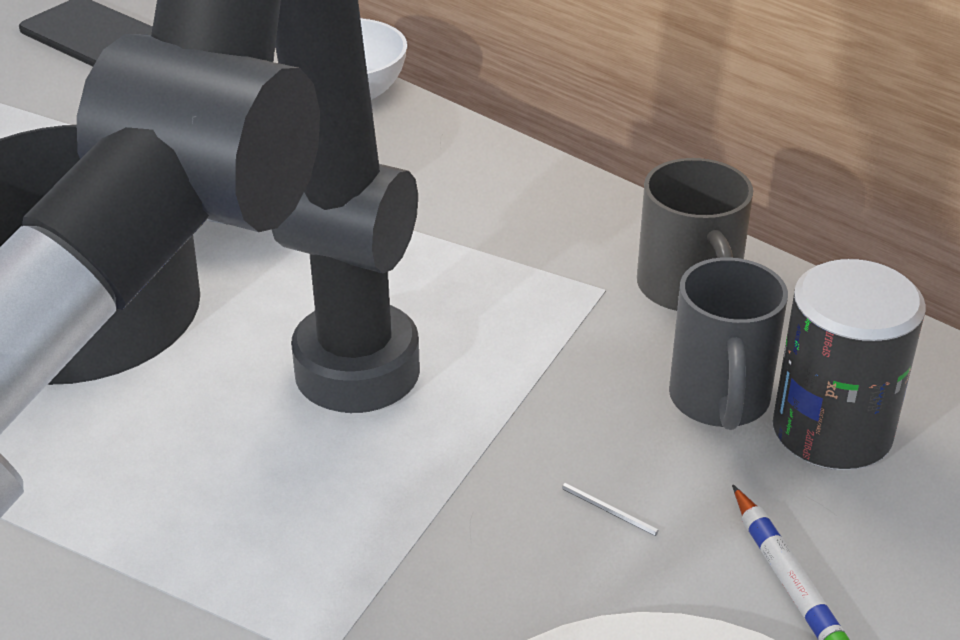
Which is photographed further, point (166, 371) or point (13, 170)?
point (13, 170)

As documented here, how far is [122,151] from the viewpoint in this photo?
50.5 cm

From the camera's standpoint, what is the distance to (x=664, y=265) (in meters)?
0.968

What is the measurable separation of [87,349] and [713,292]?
401 mm

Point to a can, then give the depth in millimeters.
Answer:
[847,363], 807 millimeters

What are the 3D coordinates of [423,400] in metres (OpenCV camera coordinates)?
(-0.036, 0.051, 0.912)

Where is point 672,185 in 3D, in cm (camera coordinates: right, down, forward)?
(13.5, -9.4, 99.9)

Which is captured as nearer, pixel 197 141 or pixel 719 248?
pixel 197 141

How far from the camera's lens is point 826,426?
84.0 centimetres

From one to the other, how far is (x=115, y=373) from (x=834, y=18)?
1.857ft

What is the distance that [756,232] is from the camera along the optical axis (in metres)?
1.184

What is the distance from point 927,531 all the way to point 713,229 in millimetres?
240

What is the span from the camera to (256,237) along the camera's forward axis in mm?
1053

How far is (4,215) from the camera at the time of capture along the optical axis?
3.306ft

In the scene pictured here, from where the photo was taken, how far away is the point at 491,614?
778 mm

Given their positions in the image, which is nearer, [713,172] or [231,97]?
[231,97]

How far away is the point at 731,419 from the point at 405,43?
507 mm

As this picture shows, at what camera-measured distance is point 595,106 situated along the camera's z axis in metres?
1.239
